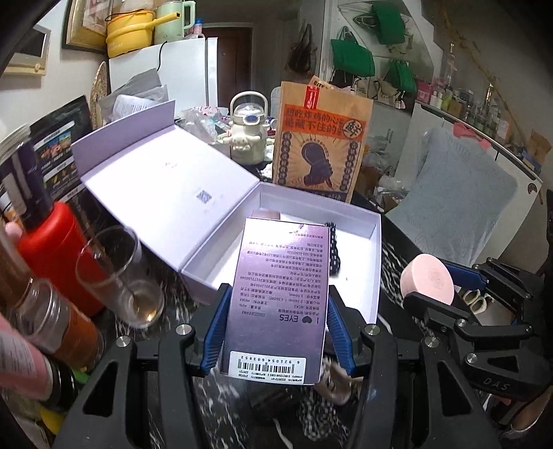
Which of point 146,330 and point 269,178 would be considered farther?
point 269,178

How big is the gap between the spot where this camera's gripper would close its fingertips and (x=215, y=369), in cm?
15.0

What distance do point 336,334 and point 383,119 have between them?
96.28 inches

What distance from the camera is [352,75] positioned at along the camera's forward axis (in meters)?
1.451

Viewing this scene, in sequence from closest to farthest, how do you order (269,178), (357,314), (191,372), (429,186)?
1. (191,372)
2. (357,314)
3. (269,178)
4. (429,186)

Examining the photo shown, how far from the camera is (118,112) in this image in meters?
0.364

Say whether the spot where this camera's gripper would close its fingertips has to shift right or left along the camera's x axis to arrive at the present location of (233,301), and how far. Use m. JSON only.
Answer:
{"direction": "left", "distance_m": 0.021}

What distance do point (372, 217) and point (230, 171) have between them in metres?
0.255

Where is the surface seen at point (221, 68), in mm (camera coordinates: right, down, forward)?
(-924, -2828, 2733)

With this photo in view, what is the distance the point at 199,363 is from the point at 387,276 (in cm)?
31.7

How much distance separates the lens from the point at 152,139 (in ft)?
0.998

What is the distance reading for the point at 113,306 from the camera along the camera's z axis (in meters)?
0.170

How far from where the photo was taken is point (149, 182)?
0.853 feet

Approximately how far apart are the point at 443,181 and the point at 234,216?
0.811 metres

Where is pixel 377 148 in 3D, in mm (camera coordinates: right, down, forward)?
(1053, -882, 1896)

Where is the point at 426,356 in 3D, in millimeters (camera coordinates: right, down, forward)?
(56, 46, 54)

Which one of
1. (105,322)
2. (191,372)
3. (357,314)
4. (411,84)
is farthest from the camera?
(411,84)

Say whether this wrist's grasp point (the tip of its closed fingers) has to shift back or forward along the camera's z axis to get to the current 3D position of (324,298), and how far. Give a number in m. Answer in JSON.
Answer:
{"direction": "back", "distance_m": 0.026}

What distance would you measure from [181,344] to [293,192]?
32.3 centimetres

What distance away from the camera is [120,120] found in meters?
0.228

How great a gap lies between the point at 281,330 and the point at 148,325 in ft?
0.712

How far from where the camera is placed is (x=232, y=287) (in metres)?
0.110

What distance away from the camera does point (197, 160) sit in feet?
1.075

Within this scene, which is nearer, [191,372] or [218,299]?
[191,372]

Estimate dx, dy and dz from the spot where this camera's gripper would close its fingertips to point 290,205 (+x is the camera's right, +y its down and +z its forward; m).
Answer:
(0.027, -0.085, 0.249)

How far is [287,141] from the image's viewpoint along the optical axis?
32.3 centimetres

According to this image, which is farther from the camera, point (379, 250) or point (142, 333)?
point (379, 250)
